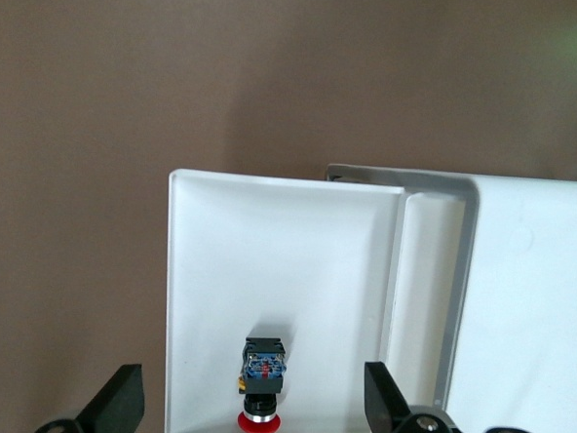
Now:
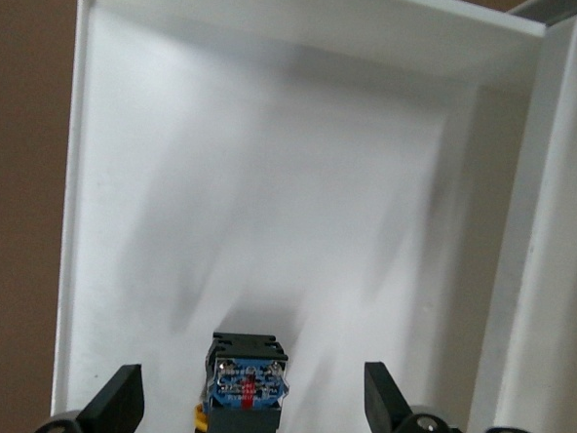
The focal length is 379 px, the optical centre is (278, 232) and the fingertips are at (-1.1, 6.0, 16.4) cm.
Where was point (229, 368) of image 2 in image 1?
[255, 358]
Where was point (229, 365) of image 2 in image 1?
[254, 356]
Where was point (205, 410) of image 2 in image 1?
[243, 379]
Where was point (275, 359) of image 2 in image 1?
[278, 352]
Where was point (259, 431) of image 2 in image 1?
[272, 389]
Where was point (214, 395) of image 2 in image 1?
[248, 371]
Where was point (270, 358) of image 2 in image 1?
[275, 352]
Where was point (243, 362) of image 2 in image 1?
[261, 355]
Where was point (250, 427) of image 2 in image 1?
[267, 387]
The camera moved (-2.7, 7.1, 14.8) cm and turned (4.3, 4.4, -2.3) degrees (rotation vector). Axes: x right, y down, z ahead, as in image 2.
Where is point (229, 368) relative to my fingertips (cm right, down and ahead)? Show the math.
In image 1: (255, 358)
Lens distortion: small
Without the rotation = (255, 358) rotated by (-4.3, -4.4, 2.3) degrees = (219, 390)
Disparity in y = 390 - 368 = 22 px
Pixels from centre = 390 - 232 = 158 px
Depth = (focal length · move down - pixels from centre · move ahead) / disparity = (379 · 7.1 - 158 · 14.8) / 22 = (2690.9 - 2338.4) / 22 = 352.5 / 22 = 16.0 cm
Right of the camera = (x - centre x) · depth / focal length = (229 - 278) · 16.0 / 379 = -2.1 cm
Down from the camera = (y - centre y) · depth / focal length = (368 - 232) · 16.0 / 379 = 5.7 cm
Offset = (right, down, depth) - fingertips = (-2.1, 5.7, 16.0) - (-1.1, 6.0, 16.4) = (-1.0, -0.3, -0.4) cm
Is that point where the fingertips would close? yes
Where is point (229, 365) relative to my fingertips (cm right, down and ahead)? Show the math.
In image 1: (254, 356)
Lens distortion: small
Without the rotation = (254, 356) rotated by (-4.3, -4.4, 2.3) degrees = (218, 388)
Disparity in y = 388 - 365 = 23 px
Pixels from centre = 388 - 232 = 156 px
Depth = (focal length · move down - pixels from centre · move ahead) / disparity = (379 · 7.1 - 156 · 14.8) / 23 = (2690.9 - 2308.8) / 23 = 382.1 / 23 = 16.6 cm
Right of the camera = (x - centre x) · depth / focal length = (229 - 278) · 16.6 / 379 = -2.1 cm
Down from the camera = (y - centre y) · depth / focal length = (365 - 232) · 16.6 / 379 = 5.8 cm
Offset = (right, down, depth) - fingertips = (-2.1, 5.8, 16.6) - (-1.1, 6.0, 16.4) = (-1.0, -0.2, 0.2) cm
Is that point where the fingertips would close? yes
